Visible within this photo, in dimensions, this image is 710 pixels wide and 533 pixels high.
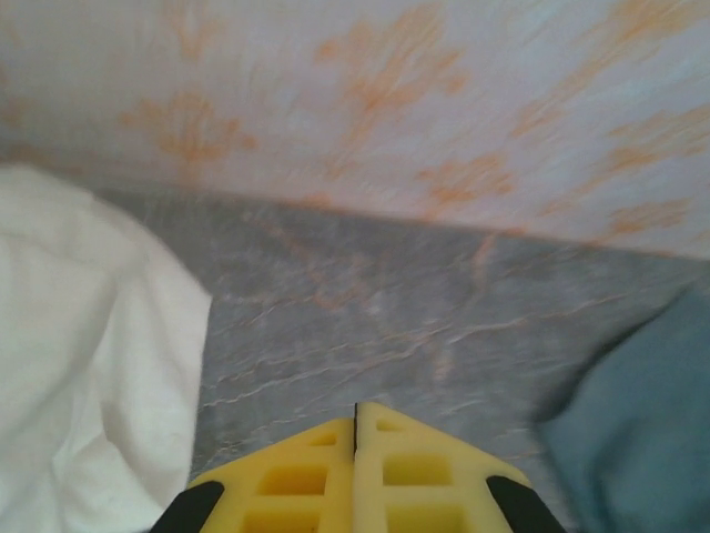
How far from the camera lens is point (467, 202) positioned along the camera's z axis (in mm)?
259

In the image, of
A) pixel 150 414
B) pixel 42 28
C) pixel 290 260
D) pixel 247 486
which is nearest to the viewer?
pixel 247 486

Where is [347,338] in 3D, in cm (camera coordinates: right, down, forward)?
(-0.1, 3.6, 22.6)

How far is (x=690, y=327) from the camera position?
321 millimetres

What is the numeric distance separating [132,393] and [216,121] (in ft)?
0.380

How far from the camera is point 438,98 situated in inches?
7.05

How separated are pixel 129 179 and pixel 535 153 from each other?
0.202 meters

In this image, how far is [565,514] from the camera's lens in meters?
0.235

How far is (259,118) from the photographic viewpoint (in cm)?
18.6

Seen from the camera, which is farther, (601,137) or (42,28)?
(601,137)

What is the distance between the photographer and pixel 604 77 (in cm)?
17.0

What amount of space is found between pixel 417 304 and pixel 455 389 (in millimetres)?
50

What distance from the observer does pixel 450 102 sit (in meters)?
0.181

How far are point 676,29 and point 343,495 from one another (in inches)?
7.32

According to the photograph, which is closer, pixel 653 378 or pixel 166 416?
pixel 166 416

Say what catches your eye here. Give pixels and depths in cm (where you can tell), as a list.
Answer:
- patterned back wall [444, 100]: 18.0 cm
- cream-white garment [78, 368]

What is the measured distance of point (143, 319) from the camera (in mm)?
175

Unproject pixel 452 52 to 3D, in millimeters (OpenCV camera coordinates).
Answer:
(37, -78, 157)
